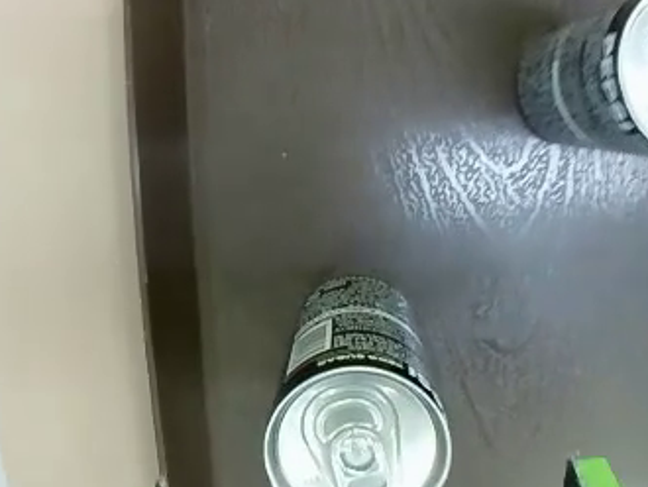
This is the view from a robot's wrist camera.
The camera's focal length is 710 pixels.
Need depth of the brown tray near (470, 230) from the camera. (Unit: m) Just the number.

0.298

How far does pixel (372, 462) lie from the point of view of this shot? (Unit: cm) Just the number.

20.1

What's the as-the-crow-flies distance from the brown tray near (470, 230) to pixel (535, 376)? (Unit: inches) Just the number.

3.0

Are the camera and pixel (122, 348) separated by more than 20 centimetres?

Yep

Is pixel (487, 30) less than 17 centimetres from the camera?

Nope

